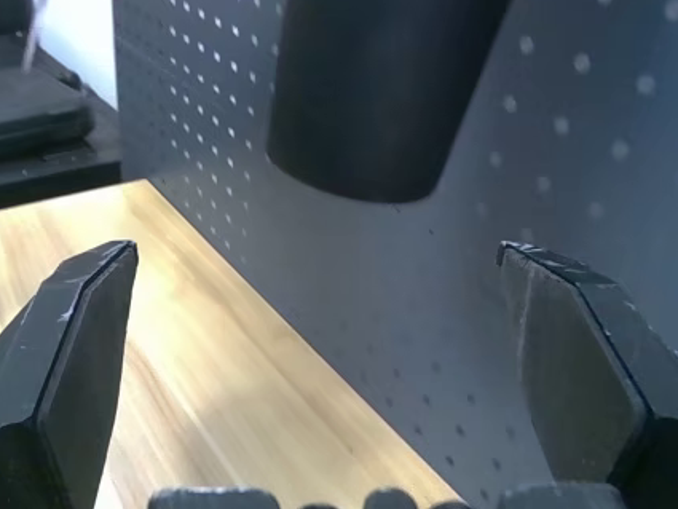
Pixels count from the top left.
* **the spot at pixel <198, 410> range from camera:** 0.379m
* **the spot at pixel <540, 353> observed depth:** 0.112m
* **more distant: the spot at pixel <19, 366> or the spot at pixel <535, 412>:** the spot at pixel <535, 412>
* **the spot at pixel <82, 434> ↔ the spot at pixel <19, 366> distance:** 0.015m
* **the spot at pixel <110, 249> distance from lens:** 0.114m
